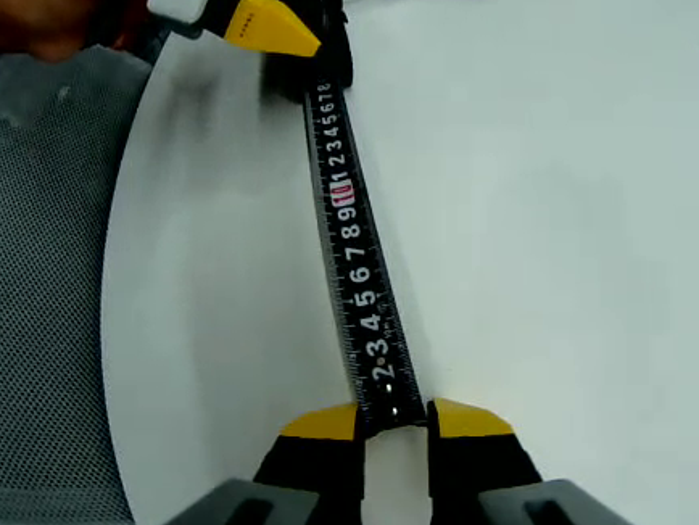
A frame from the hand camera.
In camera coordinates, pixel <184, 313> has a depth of 173 millimeters.
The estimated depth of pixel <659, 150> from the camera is 135 millimeters.
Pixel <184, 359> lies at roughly 164 millimeters from the camera.
